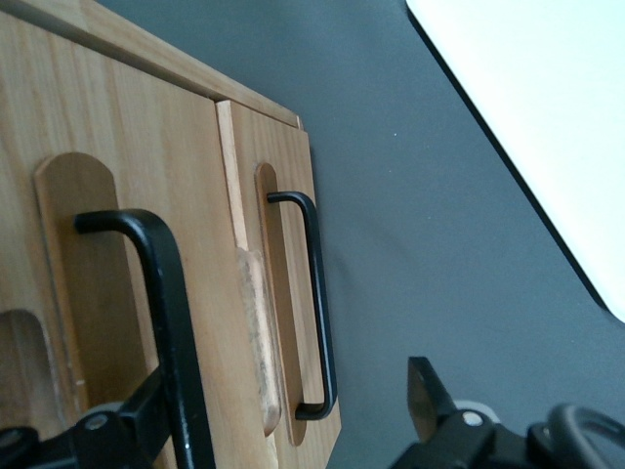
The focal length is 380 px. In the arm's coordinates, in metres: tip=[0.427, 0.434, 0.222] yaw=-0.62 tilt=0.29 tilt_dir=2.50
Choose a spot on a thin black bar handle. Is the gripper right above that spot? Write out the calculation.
Thin black bar handle: at (307, 410)
Going straight down, the gripper lands at: (377, 258)
Error right in the picture ~ -0.033 m
Error up in the picture ~ -0.093 m
Picture right, in the arm's axes = (cos(yaw), sin(yaw)) = (cos(-0.62), sin(-0.62)) = (0.814, -0.581)
Picture up, in the arm's axes = (-sin(yaw), cos(yaw)) = (0.581, 0.814)
Move = error right * picture right + error up * picture up = -0.033 * (0.814, -0.581) + (-0.093) * (0.581, 0.814) = (-0.081, -0.057) m
New position = tip + move = (0.427, 0.434) + (-0.081, -0.057) = (0.346, 0.377) m
Length of the move = sqrt((-0.081)**2 + (-0.057)**2) = 0.099 m
Lined up (within 0.02 m)? 0.099 >= 0.02, so no
